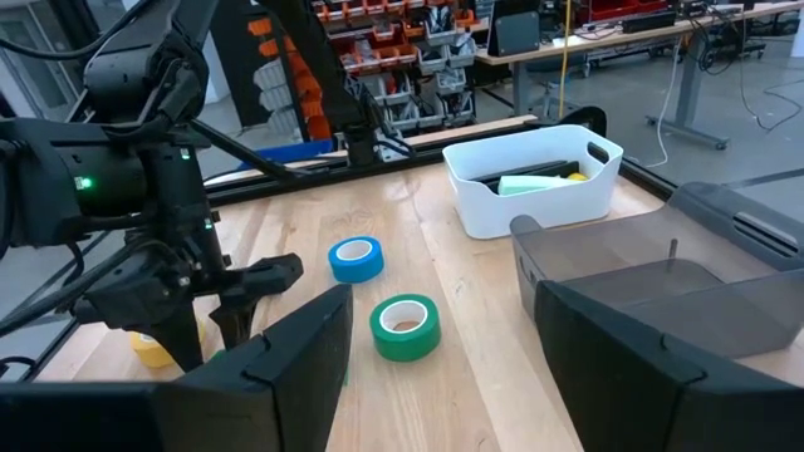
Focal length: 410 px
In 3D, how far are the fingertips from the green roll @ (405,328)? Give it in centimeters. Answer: 25.6 cm
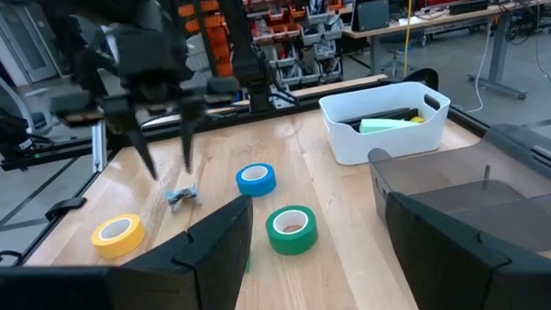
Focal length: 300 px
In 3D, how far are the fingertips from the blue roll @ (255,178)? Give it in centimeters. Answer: 37.0 cm
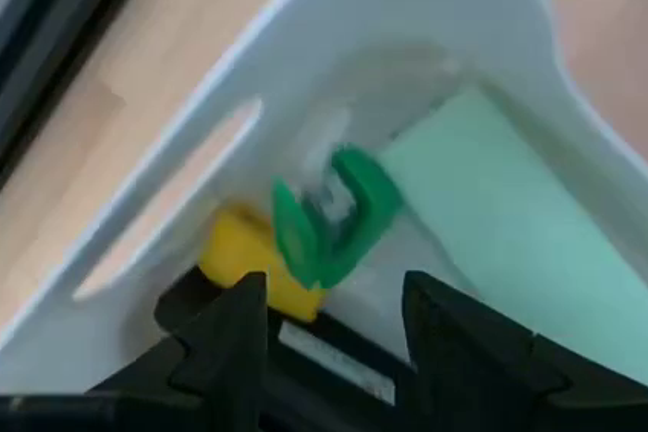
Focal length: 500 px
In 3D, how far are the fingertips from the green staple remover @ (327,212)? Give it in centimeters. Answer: 2.5 cm
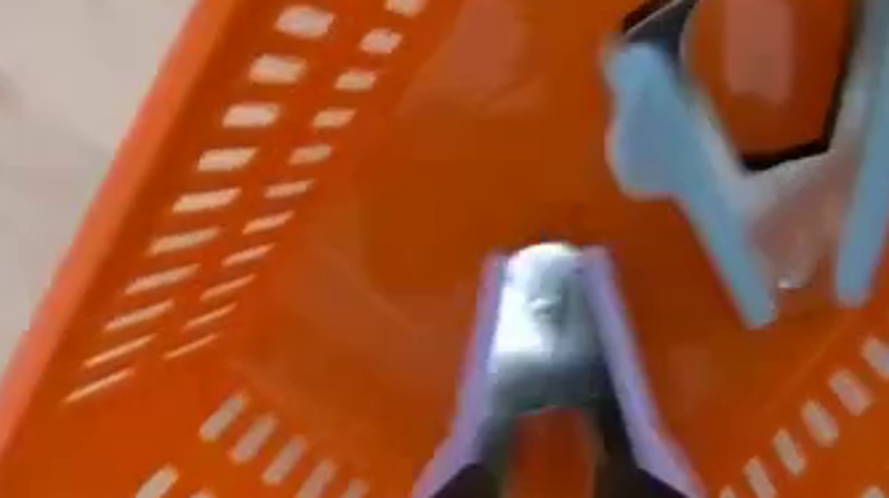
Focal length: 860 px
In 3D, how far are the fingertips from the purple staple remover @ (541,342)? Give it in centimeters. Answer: 2.1 cm
